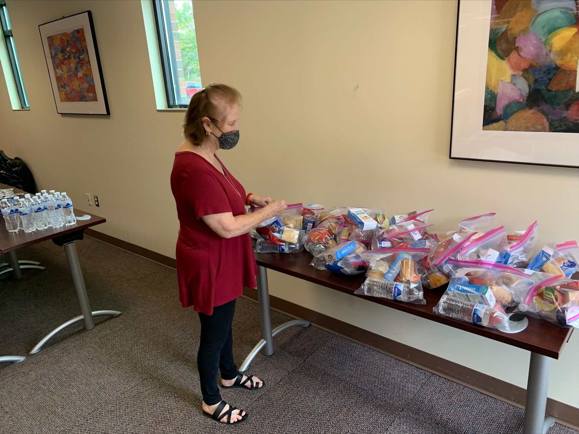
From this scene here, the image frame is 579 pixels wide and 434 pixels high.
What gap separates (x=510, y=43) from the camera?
142 centimetres

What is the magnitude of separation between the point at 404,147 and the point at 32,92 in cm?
408

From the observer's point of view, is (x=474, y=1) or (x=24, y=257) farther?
(x=24, y=257)

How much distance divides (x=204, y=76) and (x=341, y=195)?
1219mm

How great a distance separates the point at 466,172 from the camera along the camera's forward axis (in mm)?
1665

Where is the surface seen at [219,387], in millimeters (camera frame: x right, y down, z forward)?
(-347, 843, 1980)

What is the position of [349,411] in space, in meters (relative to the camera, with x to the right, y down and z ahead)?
(0.27, 0.88, 1.80)

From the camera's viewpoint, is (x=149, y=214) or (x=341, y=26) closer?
(x=341, y=26)

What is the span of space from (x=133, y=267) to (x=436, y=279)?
2.74 metres

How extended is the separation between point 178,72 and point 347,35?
150 centimetres

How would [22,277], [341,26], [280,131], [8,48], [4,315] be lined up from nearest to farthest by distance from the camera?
[341,26] → [280,131] → [4,315] → [22,277] → [8,48]

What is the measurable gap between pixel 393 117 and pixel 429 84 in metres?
0.20

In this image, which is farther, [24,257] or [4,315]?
[24,257]

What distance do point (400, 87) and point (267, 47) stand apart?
0.81 metres

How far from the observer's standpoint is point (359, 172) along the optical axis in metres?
1.98

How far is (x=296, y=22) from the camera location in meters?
2.00

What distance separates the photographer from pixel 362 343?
7.39 feet

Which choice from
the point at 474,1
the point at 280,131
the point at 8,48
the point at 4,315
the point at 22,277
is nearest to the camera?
the point at 474,1

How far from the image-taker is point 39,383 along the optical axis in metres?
2.07

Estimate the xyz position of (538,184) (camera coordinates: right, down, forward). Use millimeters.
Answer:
(941, -123, 1515)

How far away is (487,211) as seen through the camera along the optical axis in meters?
1.65

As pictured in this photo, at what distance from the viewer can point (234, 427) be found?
68.8 inches

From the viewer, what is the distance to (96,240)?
4.12 m
